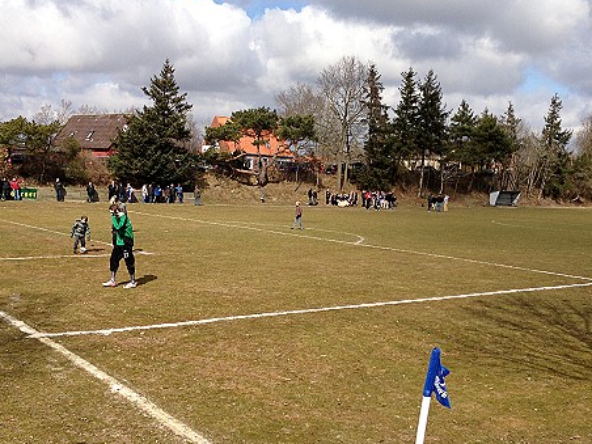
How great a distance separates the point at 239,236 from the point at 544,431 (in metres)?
22.3

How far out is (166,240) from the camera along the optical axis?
25.4 metres

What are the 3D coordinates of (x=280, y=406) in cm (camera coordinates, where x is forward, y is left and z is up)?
(731, 18, -219)

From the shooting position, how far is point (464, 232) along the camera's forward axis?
115 ft

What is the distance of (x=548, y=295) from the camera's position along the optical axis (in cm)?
1495

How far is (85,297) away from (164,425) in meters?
7.34

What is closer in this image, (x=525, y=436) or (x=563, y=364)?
(x=525, y=436)

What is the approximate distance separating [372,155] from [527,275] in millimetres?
61951

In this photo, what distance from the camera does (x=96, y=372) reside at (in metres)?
8.38

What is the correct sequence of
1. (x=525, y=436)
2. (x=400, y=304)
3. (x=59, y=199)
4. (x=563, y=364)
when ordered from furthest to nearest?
(x=59, y=199)
(x=400, y=304)
(x=563, y=364)
(x=525, y=436)

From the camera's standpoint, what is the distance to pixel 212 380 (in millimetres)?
8190

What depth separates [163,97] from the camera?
65367 millimetres

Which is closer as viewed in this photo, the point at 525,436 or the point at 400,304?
the point at 525,436

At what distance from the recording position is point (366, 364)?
29.7 ft

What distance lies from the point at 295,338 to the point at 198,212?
117 feet

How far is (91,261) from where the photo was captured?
18.8 meters

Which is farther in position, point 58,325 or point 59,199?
point 59,199

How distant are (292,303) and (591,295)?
302 inches

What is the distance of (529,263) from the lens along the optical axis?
21.0 meters

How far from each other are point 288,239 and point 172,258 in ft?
28.2

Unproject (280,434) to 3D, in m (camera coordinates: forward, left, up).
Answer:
(6.50, 0.16, -2.25)

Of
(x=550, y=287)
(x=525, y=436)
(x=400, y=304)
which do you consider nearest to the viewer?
(x=525, y=436)

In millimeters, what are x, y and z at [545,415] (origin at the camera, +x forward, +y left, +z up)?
(7116, -2952, -2292)
